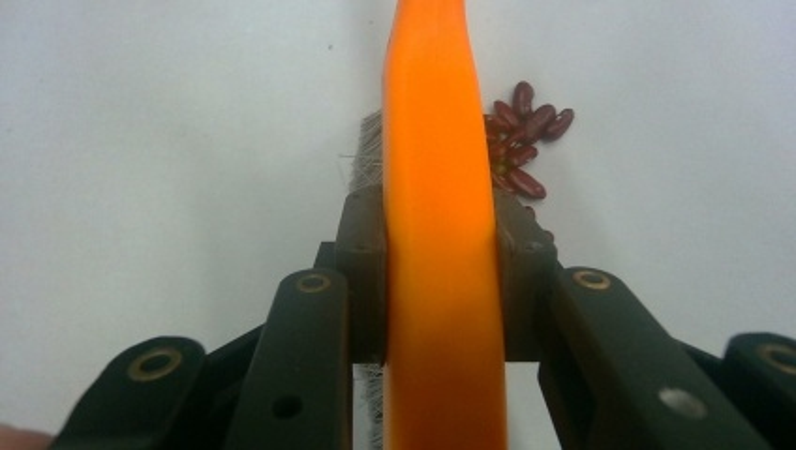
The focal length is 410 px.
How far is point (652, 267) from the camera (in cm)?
13.6
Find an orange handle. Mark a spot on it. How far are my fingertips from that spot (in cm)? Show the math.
Where the fingertips would meet: pixel (429, 256), depth ≈ 11.2 cm
Orange handle: pixel (443, 370), depth ≈ 7.6 cm
Ahead = object depth - fingertip depth = 7.6 - 11.2 = -3.6 cm
Right of the fingertips ≈ 0.0 cm
Down from the fingertips ≈ 1.9 cm
Straight-line distance = √(ahead² + right² + down²) = √((-3.6)² + 0.0² + 1.9²) = 4.1 cm
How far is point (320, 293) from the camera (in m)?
0.072
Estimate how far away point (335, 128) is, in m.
0.159
